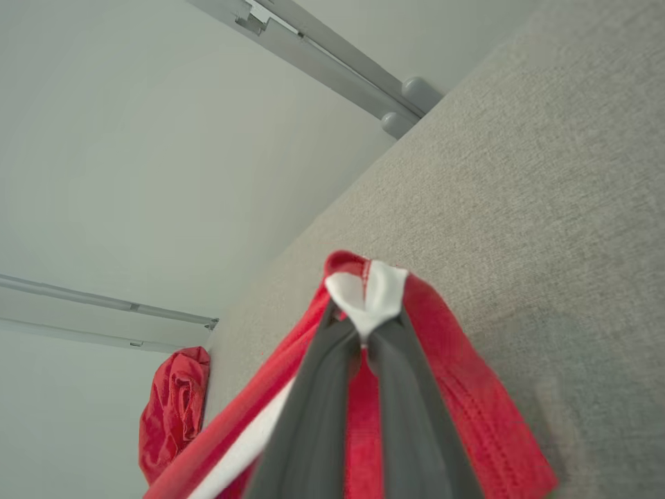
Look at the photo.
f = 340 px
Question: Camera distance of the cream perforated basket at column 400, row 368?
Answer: not in the image

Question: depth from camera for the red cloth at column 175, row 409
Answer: about 20.4 inches

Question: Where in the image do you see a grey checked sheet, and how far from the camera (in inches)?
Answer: not in this picture

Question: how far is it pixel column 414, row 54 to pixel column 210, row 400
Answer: about 23.7 inches

